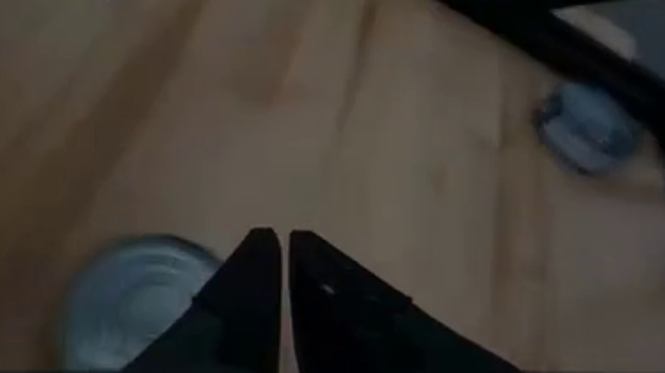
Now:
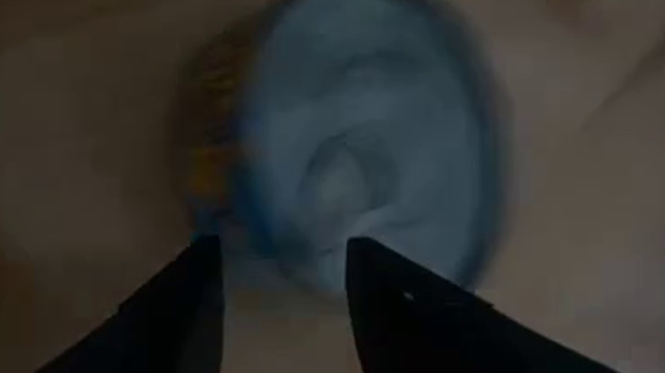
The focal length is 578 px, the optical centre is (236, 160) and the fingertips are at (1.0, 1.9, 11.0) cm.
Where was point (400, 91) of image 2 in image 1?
[154, 288]
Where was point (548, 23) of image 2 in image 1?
[264, 115]
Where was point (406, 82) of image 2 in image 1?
[156, 283]
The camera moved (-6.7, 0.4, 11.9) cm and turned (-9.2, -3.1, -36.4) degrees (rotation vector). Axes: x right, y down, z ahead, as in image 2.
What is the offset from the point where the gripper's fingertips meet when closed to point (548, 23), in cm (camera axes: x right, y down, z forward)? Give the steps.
In image 1: (264, 115)
Lens distortion: small
Without the rotation = (264, 115) rotated by (9.2, 3.1, 36.4) degrees = (345, 62)
Parallax in x = 345 - 548 = -203 px
Pixels from centre = 345 - 236 = 109 px
Depth = (focal length · move right - pixels from centre · move ahead) / parallax = (578 · (-6.7) - 109 · 11.9) / (-203) = (-3872.6 - 1297.1) / (-203) = -5169.7 / (-203) = 25.5 cm
Right of the camera = (x - centre x) · depth / focal length = (548 - 236) · 25.5 / 578 = 13.8 cm
Down from the camera = (y - centre y) · depth / focal length = (23 - 160) · 25.5 / 578 = -6.0 cm
From the fingertips = (right, down, depth) - fingertips = (13.8, -6.0, 25.5) - (1.0, 1.9, 11.0) = (12.8, -7.9, 14.5) cm
Between the fingers? no
